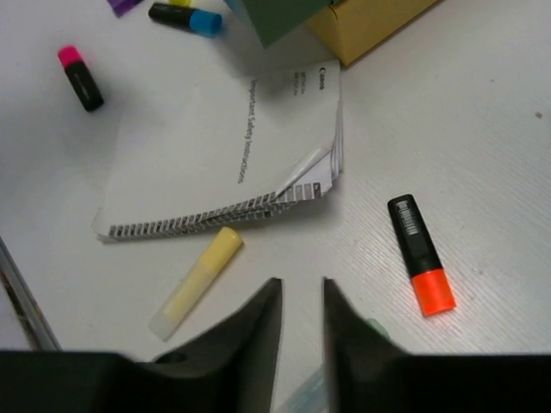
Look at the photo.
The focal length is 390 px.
**How far away along the pointing direction is the yellow-capped highlighter @ (226, 243) from the gripper fingertips?**
Approx. 0.146 m

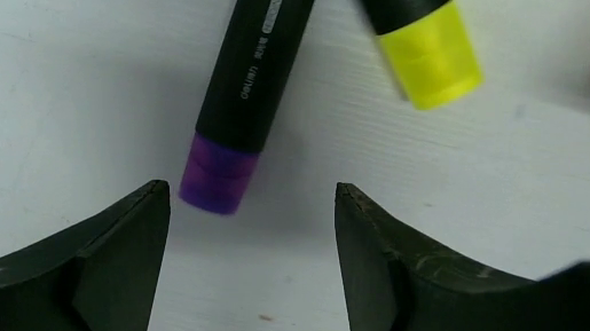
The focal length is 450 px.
**How far away along the pointing direction is the yellow cap @ (431, 56) from the gripper fingertips?**
Approx. 0.034 m

